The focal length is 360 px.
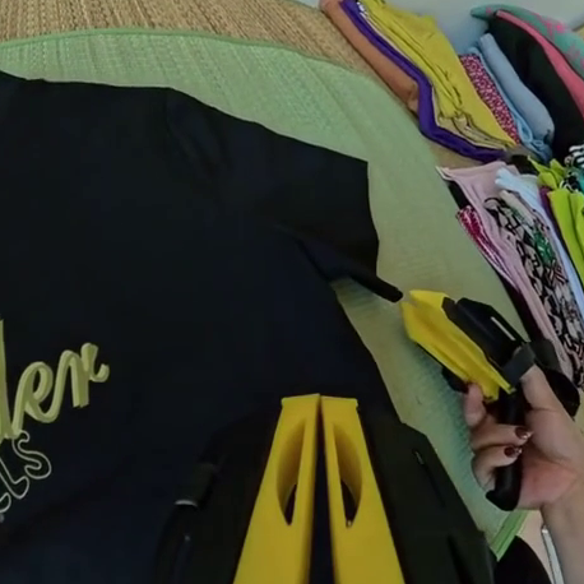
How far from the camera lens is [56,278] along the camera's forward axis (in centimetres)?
24.0

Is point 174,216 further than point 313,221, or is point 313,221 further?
point 313,221

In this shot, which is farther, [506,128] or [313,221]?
[506,128]

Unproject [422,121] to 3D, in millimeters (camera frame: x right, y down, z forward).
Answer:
(253, -367, 702)

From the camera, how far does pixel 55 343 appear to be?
0.219 m

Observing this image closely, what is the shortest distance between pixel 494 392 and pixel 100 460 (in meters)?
0.329

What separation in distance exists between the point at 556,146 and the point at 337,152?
864 millimetres

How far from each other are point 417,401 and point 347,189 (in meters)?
0.270

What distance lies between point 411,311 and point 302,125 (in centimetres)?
30.0

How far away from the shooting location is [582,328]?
0.526 m

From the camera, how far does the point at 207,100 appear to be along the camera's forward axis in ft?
1.385

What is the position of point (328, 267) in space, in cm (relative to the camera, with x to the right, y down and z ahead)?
(3.5, -2.5, 35.8)

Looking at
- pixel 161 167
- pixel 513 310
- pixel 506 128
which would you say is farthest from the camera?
pixel 506 128

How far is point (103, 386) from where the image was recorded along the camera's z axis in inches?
8.71

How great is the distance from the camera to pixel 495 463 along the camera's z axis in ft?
0.827

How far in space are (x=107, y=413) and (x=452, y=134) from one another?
81.5cm

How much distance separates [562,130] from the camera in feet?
2.773

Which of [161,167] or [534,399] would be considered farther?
[161,167]

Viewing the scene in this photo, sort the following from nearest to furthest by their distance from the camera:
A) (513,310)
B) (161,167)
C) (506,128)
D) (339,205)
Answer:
(161,167) → (339,205) → (513,310) → (506,128)

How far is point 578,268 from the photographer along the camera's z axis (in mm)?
508

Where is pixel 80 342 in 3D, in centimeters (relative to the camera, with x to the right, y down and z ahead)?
(-14.7, 2.5, 22.8)

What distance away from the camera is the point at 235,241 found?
1.073 ft

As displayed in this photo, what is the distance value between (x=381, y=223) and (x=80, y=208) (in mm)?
346
